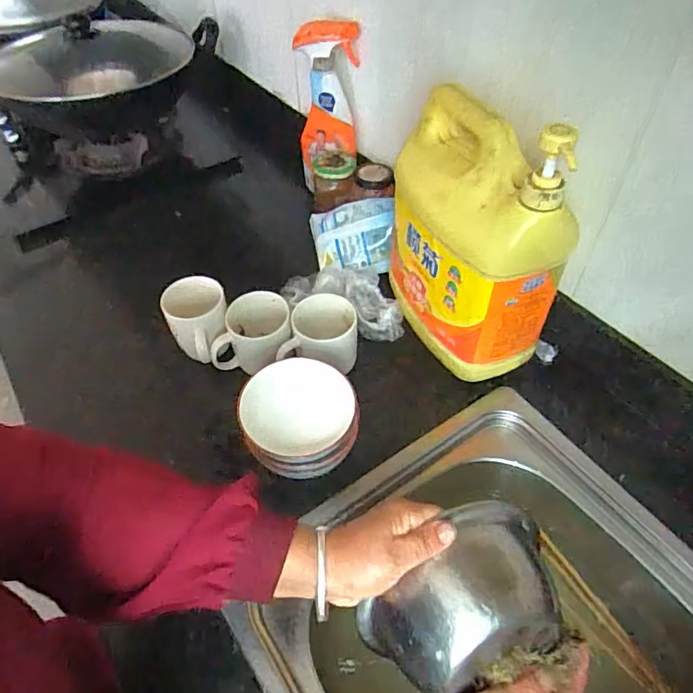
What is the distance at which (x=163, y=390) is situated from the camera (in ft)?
2.10

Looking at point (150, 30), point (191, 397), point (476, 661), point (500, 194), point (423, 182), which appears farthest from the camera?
point (150, 30)

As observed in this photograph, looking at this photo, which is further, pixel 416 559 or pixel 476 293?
pixel 476 293

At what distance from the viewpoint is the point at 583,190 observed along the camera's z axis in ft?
1.70

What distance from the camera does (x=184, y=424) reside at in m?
0.61

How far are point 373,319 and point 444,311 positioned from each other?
0.405 feet

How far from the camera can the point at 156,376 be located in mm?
648

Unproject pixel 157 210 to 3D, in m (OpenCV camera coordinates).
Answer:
(-0.323, -0.232, 0.878)

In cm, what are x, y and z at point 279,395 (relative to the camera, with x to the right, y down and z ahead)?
(-6.9, 5.0, 52.3)

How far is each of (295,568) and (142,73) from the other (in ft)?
2.81

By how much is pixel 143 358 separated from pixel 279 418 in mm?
250

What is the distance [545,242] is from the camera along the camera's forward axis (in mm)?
467

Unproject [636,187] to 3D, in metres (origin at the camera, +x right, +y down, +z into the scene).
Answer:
(0.269, -0.148, 0.478)

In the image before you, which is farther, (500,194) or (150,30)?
(150,30)

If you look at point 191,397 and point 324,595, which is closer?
point 324,595

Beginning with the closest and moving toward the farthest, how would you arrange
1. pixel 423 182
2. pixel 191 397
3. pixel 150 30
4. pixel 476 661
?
pixel 476 661
pixel 423 182
pixel 191 397
pixel 150 30

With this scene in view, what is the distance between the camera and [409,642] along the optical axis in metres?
0.38

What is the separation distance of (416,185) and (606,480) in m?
0.37

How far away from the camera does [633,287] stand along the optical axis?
539mm

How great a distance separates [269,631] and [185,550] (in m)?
0.17

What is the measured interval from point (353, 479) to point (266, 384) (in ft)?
0.45

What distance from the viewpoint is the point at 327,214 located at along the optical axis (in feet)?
2.47

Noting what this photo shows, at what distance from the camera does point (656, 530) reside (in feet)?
1.67
